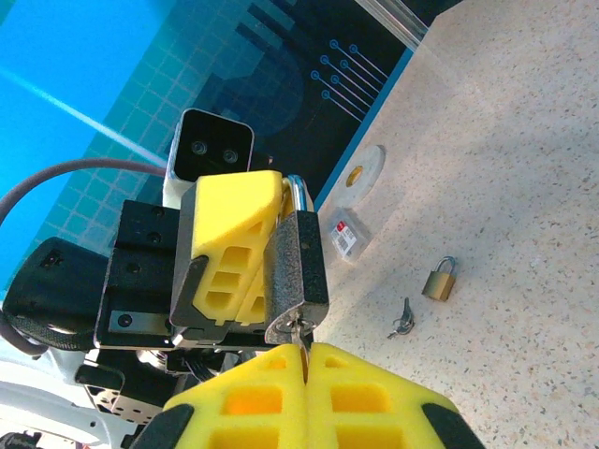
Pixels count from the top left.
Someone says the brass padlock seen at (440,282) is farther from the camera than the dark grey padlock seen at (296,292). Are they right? yes
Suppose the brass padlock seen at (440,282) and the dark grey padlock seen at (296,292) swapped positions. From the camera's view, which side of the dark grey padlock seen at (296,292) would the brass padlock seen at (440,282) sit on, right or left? left
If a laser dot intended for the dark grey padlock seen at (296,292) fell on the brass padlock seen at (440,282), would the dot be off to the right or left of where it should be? right
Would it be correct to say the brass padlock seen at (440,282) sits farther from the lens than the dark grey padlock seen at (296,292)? yes
